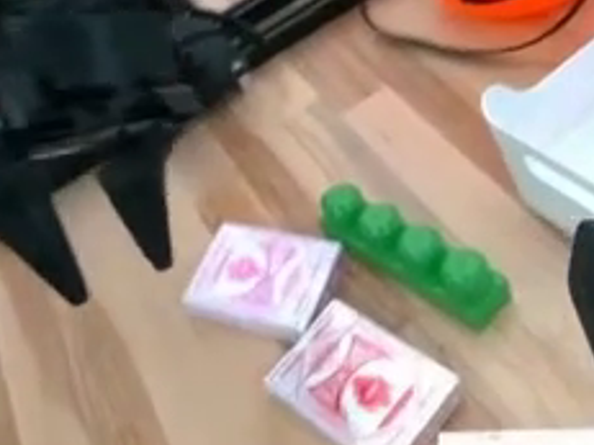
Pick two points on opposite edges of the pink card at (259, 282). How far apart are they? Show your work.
True size: about 6.8 cm
Edges: (246, 328), (275, 232)
Size in pixels = sqrt((275 - 246)^2 + (328 - 232)^2) = 100 px
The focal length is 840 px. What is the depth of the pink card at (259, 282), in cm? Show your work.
Depth = focal length * true size / size in pixels = 840 * 6.8 / 100 = 57.1 cm
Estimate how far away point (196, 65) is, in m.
0.717
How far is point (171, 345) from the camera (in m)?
0.554
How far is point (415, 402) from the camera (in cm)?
44.2
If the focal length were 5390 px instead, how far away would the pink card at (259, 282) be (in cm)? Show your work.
Depth = focal length * true size / size in pixels = 5390 * 6.8 / 100 = 366.5 cm
